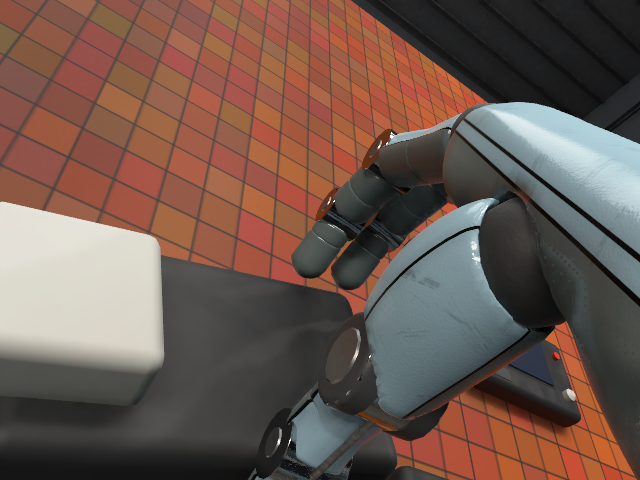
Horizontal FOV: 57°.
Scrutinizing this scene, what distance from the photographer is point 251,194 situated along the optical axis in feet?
3.998

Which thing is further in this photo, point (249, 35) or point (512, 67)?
point (512, 67)

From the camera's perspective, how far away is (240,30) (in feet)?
5.304

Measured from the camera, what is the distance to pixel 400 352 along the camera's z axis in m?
0.118

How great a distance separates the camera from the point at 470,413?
48.70 inches

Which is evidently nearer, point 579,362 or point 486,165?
point 486,165

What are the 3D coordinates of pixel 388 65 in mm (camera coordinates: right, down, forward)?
(251, -640, 2170)

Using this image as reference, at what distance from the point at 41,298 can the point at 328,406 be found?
76 millimetres

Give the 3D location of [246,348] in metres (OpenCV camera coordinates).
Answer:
(-0.024, 0.036, 0.196)

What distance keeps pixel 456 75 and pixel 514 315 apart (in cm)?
576.8

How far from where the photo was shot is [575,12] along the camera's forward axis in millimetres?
5088

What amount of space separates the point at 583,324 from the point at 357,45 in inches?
84.16

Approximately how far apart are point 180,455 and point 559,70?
600.2cm

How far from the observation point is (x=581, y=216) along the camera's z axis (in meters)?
0.088

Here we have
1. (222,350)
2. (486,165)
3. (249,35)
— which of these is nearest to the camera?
(486,165)

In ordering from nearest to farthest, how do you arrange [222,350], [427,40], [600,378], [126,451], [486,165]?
1. [600,378]
2. [486,165]
3. [126,451]
4. [222,350]
5. [427,40]

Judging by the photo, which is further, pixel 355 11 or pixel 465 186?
pixel 355 11

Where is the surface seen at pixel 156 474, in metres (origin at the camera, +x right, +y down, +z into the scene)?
(-0.044, 0.063, 0.160)

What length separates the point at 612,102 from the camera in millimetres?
5625

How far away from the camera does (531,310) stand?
10.3 cm

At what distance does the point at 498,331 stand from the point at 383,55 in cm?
221.8

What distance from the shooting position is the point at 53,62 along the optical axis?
1.088m
